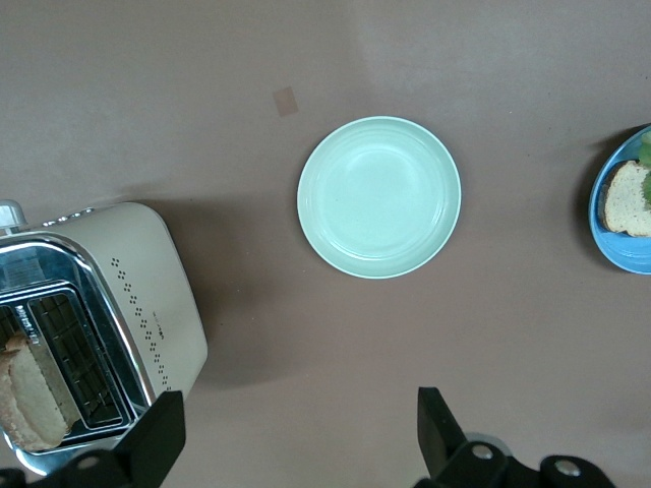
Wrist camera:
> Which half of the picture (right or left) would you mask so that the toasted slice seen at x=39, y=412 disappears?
left
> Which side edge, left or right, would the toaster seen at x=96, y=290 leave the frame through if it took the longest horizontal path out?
right
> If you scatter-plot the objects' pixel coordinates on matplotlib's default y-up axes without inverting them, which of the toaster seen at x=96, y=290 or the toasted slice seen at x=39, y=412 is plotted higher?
the toasted slice
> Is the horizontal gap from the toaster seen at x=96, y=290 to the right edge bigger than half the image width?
yes
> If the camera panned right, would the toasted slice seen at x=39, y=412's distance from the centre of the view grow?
yes
